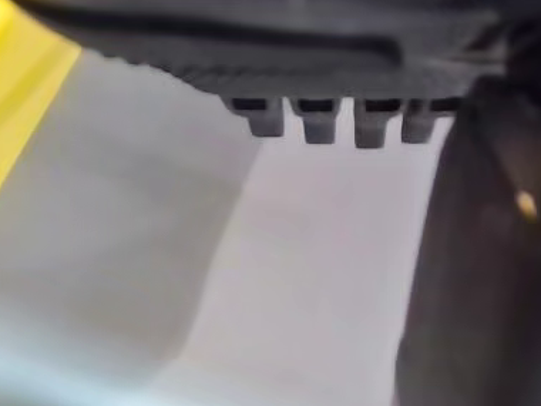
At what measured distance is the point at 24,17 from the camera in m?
0.42

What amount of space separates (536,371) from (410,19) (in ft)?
0.15

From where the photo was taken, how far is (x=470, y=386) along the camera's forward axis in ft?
0.19

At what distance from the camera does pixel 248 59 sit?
6.1cm

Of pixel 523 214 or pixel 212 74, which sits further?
pixel 212 74

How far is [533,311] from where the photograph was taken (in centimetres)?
4.7

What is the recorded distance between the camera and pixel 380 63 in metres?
0.06

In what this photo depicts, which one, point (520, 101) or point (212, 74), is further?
point (212, 74)

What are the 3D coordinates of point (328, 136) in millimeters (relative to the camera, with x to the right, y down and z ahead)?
(21, -22, 148)

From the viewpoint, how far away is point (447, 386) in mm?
61

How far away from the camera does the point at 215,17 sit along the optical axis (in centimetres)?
5.3

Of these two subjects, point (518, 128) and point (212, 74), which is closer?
point (518, 128)

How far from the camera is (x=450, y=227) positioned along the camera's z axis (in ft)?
0.19

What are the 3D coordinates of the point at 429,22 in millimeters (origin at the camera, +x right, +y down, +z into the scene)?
(19, -22, 49)

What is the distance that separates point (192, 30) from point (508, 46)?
41 mm

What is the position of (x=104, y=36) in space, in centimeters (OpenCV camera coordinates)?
(-2.1, -2.1, 6.1)

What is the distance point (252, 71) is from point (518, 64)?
0.126 feet

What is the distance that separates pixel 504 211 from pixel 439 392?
0.102 ft

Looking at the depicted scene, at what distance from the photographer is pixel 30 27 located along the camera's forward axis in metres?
0.43
